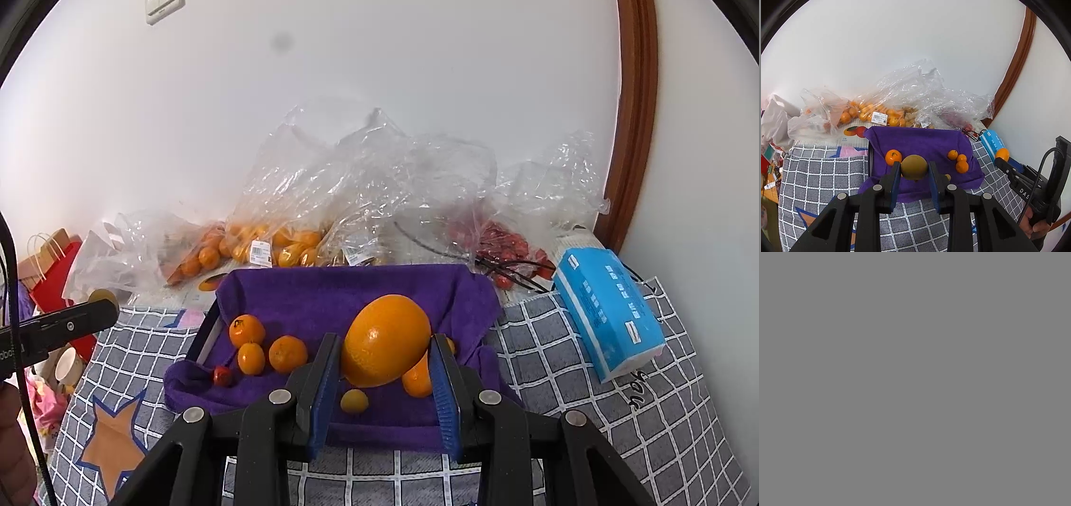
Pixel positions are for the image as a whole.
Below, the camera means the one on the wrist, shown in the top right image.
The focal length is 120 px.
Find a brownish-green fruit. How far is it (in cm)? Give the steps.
Pixel: (913, 166)
Endpoints: (914, 154), (914, 180)
Span in the image = 180 - 154 = 26 px
True span: about 2.6 cm
Distance from the camera = focal length * true span / span in the image = 120 * 2.6 / 26 = 12.0 cm
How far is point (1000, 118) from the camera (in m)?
0.588
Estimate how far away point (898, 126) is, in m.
0.396
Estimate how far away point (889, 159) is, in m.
0.283
